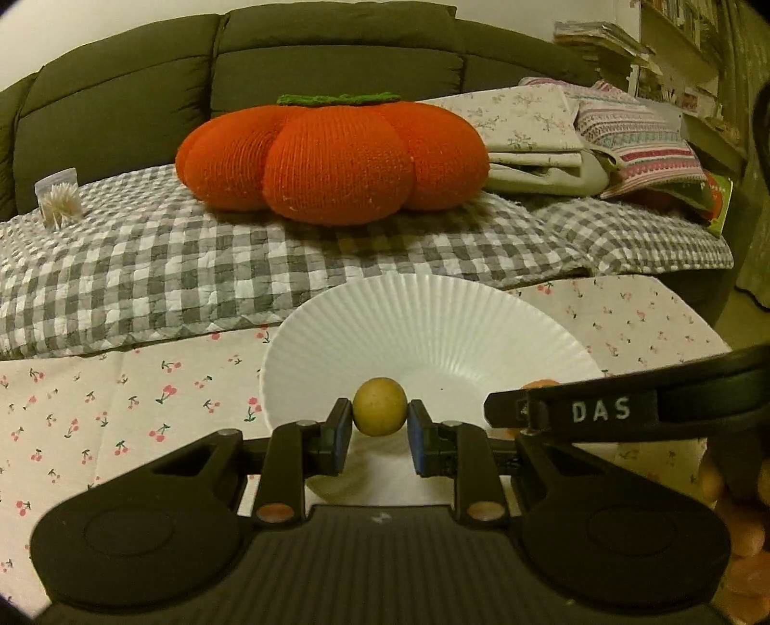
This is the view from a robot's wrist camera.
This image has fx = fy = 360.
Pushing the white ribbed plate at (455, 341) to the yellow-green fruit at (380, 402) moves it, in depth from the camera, closer
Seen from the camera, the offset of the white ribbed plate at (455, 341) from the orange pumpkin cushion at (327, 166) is 0.094 m to the right, 0.133 m down and 0.000 m back.
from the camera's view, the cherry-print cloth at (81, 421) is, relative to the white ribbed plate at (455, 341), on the left.
